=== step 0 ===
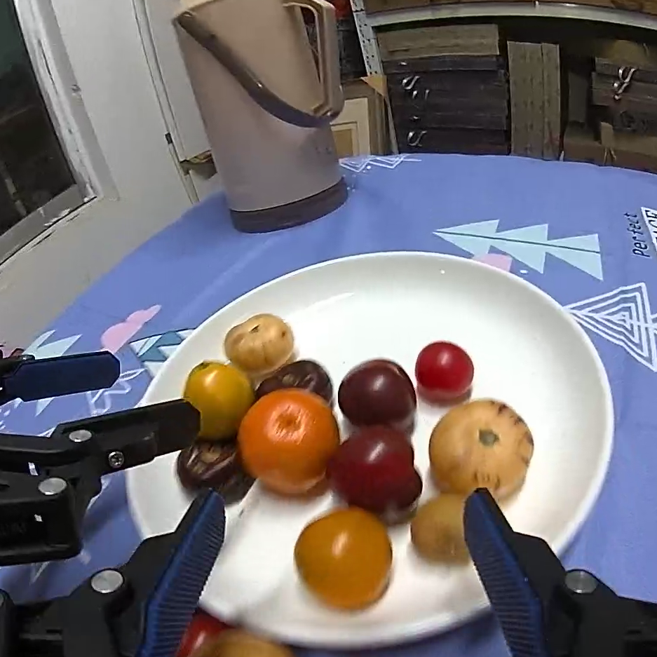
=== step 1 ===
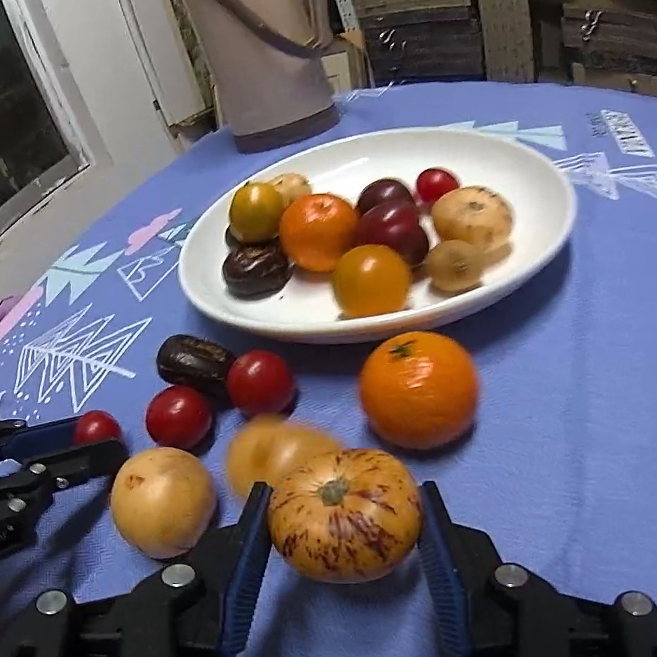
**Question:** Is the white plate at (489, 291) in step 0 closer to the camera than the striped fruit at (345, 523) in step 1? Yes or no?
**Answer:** No

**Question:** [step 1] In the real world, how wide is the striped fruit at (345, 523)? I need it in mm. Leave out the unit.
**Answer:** 40

